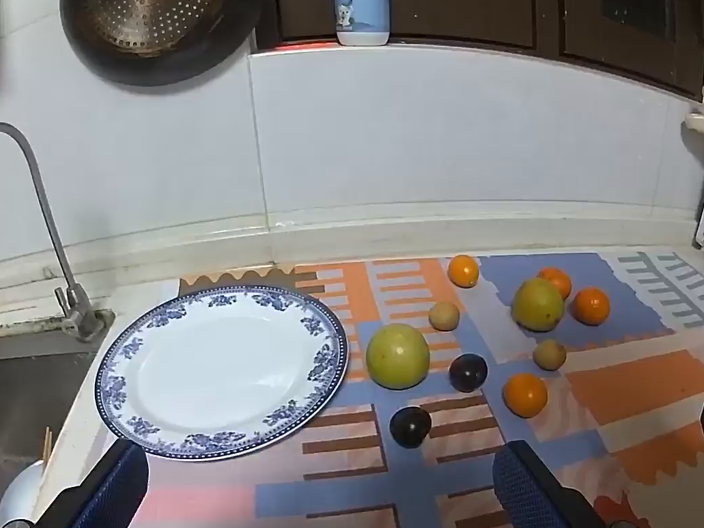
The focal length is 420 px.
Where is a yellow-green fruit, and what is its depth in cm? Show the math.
Position in the image: (399, 357)
Endpoints: (364, 356), (429, 356)
Span in pixels = 429 − 364 = 65 px
Real span ≈ 4.9 cm
Distance = focal length × real span / span in pixels = 420 × 4.9 / 65 = 31.7 cm
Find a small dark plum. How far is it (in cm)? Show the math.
Position in the image: (410, 422)
Endpoints: (398, 443), (421, 407)
Span in pixels = √((421 − 398)² + (443 − 407)²) = 43 px
Real span ≈ 2.8 cm
Distance = focal length × real span / span in pixels = 420 × 2.8 / 43 = 27.3 cm
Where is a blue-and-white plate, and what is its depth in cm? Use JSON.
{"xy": [224, 370], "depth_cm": 34.7}
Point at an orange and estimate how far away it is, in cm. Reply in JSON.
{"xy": [524, 391], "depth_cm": 27.4}
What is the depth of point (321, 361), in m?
0.336
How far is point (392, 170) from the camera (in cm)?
45.8
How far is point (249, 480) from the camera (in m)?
0.259
